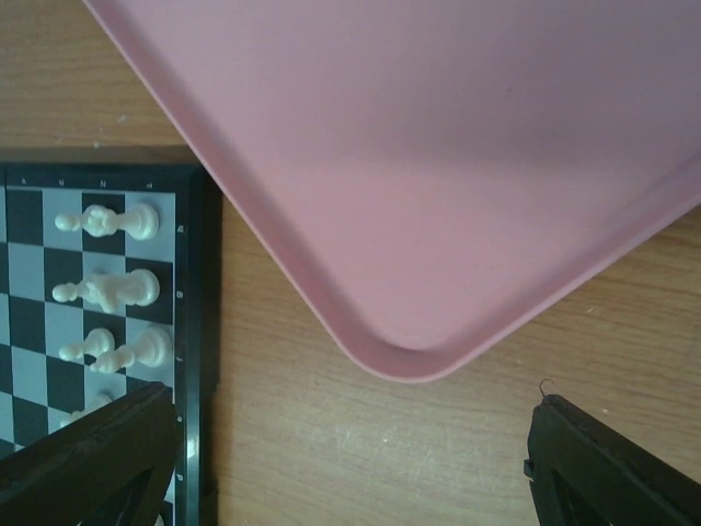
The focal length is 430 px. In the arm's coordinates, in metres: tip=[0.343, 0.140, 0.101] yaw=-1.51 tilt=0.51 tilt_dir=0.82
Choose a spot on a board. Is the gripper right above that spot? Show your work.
Board: at (45, 388)
Going straight down, the gripper lands at: (435, 327)
Error right in the picture ≈ -0.225 m
Error up in the picture ≈ -0.054 m
Picture right, in the arm's axes = (cos(yaw), sin(yaw)) = (cos(-1.51), sin(-1.51)) = (0.061, -0.998)
Picture up, in the arm's axes = (-sin(yaw), cos(yaw)) = (0.998, 0.061)
Move = error right · picture right + error up · picture up = -0.225 · (0.061, -0.998) + (-0.054) · (0.998, 0.061) = (-0.068, 0.221) m
Target = tip + move = (0.343, 0.140) + (-0.068, 0.221) = (0.275, 0.361) m
Distance to move = √((-0.068)² + 0.221²) = 0.231 m
Lined up (within 0.02 m)? 0.231 ≥ 0.02, so no
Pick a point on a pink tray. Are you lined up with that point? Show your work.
Pink tray: at (439, 163)
Going straight down, the gripper lands at: (435, 327)
Error right in the picture ≈ 0.001 m
Error up in the picture ≈ 0.066 m
Picture right, in the arm's axes = (cos(yaw), sin(yaw)) = (cos(-1.51), sin(-1.51)) = (0.061, -0.998)
Picture up, in the arm's axes = (-sin(yaw), cos(yaw)) = (0.998, 0.061)
Move = error right · picture right + error up · picture up = 0.001 · (0.061, -0.998) + 0.066 · (0.998, 0.061) = (0.066, 0.003) m
Target = tip + move = (0.343, 0.140) + (0.066, 0.003) = (0.409, 0.143) m
Distance to move = √(0.066² + 0.003²) = 0.066 m
Lined up (within 0.02 m)? 0.066 ≥ 0.02, so no
